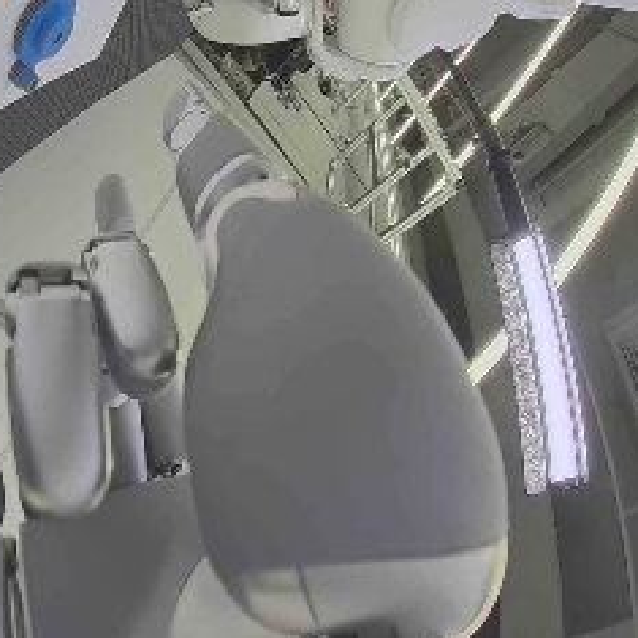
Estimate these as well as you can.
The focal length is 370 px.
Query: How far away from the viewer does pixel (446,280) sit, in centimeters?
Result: 308.0 cm.
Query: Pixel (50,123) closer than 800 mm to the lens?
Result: Yes.
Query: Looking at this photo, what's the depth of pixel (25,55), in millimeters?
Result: 185 mm.
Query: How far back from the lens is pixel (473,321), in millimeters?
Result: 2804 mm.
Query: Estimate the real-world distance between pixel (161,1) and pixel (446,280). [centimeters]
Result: 297.1 cm.
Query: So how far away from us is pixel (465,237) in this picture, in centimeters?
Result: 307.8 cm.
